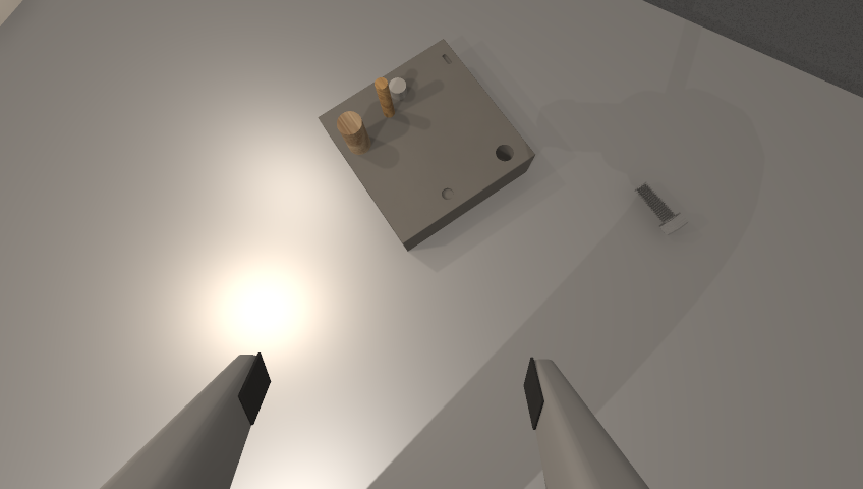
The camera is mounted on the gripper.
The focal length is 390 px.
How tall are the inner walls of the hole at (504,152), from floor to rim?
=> 0.037 m
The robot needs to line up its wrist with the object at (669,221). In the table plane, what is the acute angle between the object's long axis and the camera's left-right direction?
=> 55 degrees
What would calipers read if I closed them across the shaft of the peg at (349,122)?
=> 0.025 m
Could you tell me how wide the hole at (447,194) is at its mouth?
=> 0.013 m
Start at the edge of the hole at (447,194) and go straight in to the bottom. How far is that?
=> 0.004 m
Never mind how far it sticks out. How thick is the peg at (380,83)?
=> 0.013 m
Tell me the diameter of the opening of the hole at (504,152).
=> 0.019 m
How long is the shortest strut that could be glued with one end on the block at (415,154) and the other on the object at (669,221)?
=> 0.121 m
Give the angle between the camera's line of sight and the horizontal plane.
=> 79 degrees
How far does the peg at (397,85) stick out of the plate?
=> 0.013 m
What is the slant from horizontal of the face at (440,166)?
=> 0 degrees
